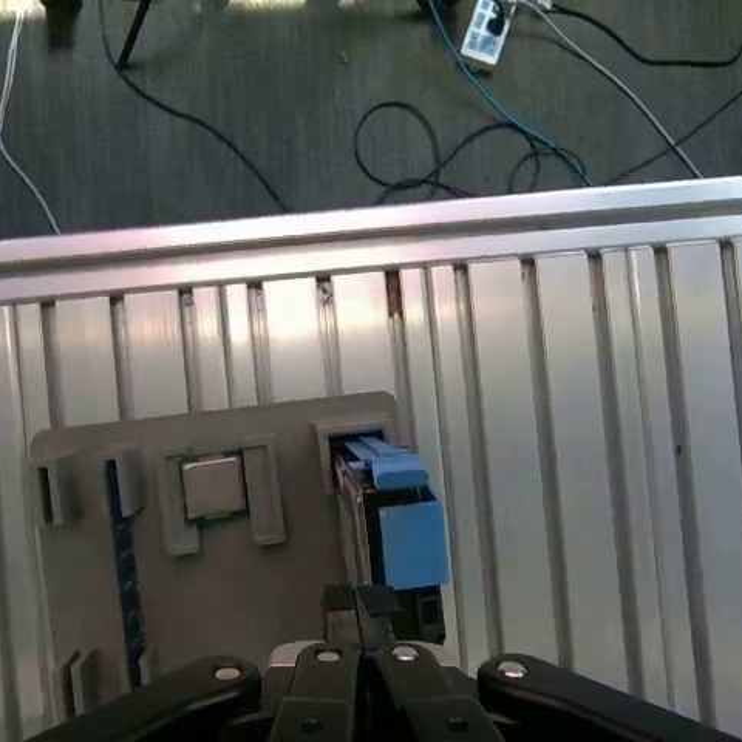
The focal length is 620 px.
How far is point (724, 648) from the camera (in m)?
0.356
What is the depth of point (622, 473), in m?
0.359
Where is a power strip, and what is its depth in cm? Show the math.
Position in the image: (483, 45)
Endpoints: (469, 25), (506, 38)
Apparent size = sqrt((506 - 469)^2 + (38 - 25)^2) = 39 px
Physical size ≈ 7.6 cm
Depth = focal length * physical size / apparent size = 620 * 7.6 / 39 = 120.8 cm
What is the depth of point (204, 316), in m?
0.354
